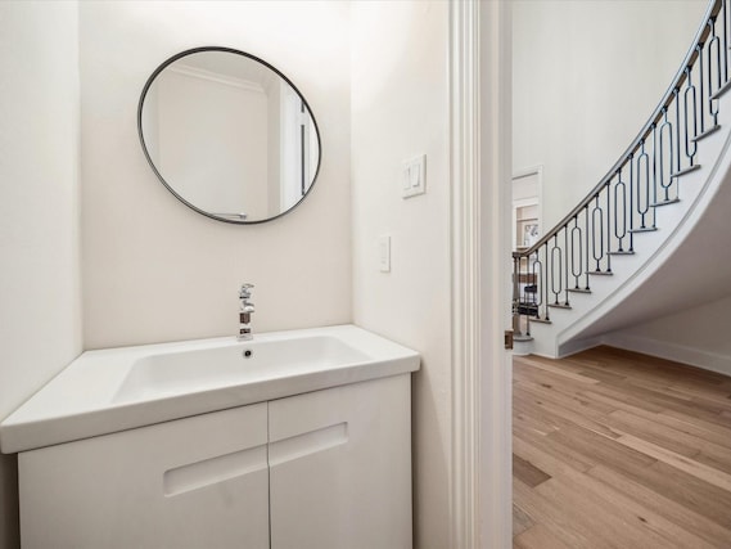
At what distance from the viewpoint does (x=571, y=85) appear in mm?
4259

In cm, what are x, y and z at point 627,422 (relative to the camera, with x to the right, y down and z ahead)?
(164, 92, 198)

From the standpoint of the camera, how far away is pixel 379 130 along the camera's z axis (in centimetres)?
122

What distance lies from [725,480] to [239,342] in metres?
2.19

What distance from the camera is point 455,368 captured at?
844mm

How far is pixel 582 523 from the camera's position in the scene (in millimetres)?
1222

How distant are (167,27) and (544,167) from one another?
4774 mm

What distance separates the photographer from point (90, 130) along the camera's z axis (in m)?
1.09

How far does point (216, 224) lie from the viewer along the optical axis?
1.25 metres

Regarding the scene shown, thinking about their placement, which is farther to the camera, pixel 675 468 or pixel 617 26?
pixel 617 26

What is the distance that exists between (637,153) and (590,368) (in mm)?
2619

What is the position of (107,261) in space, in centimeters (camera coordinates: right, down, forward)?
(-87, -4, 110)

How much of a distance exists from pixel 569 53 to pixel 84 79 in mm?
5390

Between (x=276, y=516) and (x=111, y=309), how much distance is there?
864mm

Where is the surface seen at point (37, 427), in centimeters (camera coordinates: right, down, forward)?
(-61, 29, 61)

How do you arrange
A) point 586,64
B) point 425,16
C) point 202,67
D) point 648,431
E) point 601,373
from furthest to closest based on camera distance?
point 586,64 > point 601,373 > point 648,431 > point 202,67 > point 425,16

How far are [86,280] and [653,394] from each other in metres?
3.49

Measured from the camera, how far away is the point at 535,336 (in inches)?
141

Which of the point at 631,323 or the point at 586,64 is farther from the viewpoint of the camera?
the point at 586,64

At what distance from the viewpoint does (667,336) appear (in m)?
3.30

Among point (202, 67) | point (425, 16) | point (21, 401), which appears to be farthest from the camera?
point (202, 67)

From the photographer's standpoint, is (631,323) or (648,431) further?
(631,323)

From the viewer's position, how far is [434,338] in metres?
0.93
